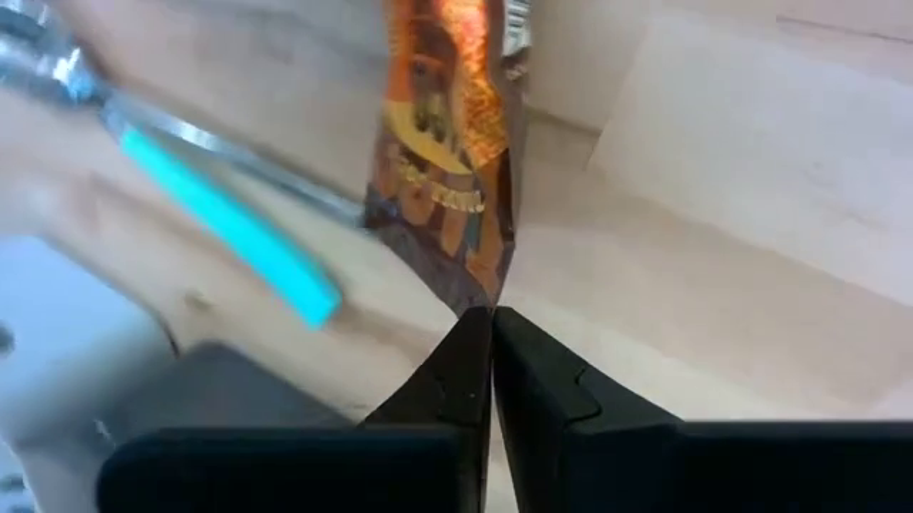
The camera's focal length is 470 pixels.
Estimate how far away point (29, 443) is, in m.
0.193
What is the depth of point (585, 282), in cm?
14.4
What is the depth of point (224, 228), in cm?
18.4
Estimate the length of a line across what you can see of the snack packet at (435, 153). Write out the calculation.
True size ≈ 3.9 cm
Edge pixels: (376, 149), (518, 160)
Apparent size = √((518 - 376)² + (160 - 149)²) = 142 px
